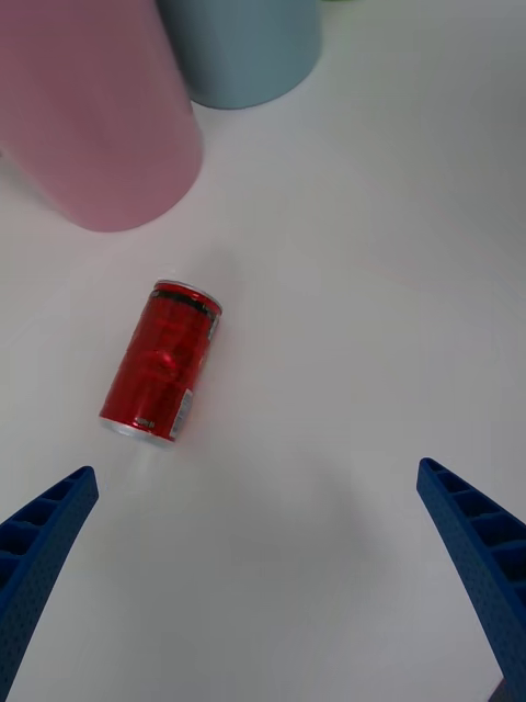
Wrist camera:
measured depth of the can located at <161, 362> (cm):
27.9
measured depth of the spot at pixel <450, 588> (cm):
23.7
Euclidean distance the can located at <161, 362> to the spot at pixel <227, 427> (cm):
6.3
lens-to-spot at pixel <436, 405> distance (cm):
27.1
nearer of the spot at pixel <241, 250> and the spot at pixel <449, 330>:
spot at pixel <449, 330>
